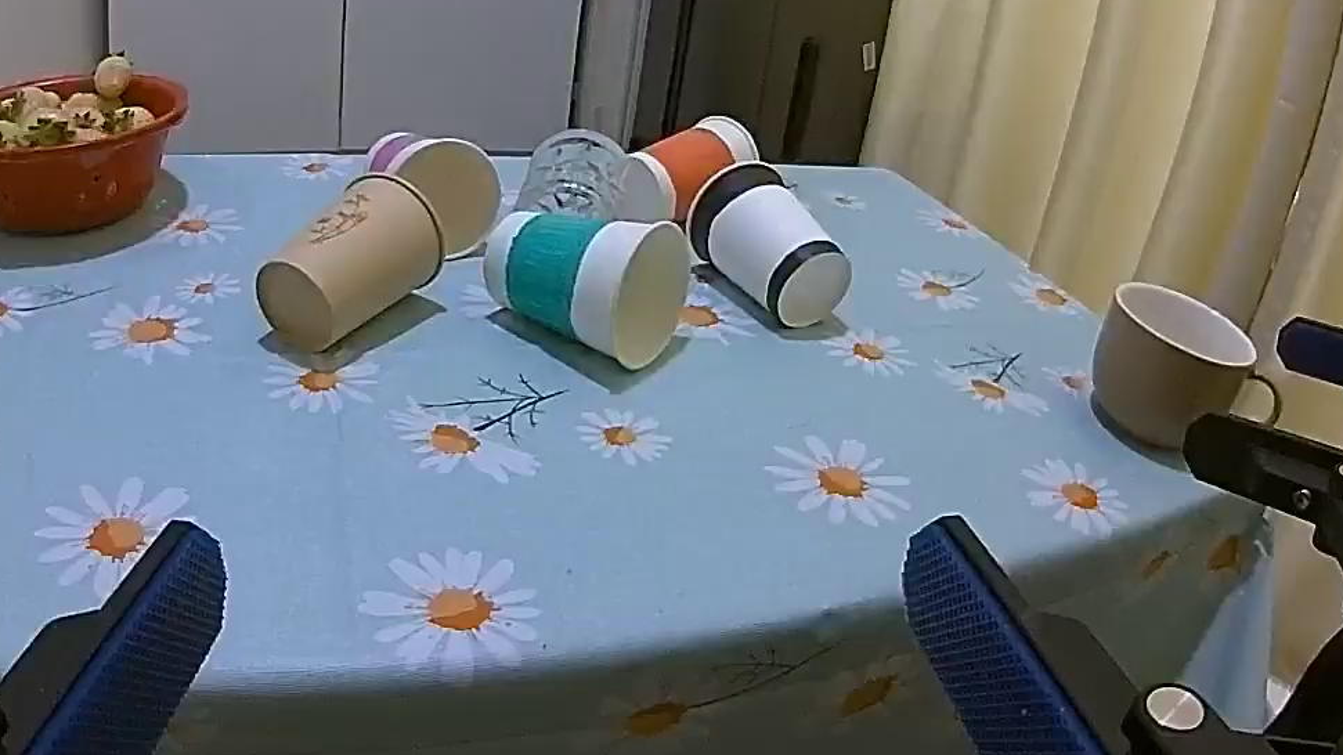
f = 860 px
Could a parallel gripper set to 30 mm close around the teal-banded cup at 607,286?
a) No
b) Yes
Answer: a
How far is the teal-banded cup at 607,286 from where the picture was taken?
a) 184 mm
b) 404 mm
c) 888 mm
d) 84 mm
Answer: b
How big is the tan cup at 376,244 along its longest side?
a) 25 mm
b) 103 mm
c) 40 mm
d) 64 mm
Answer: b
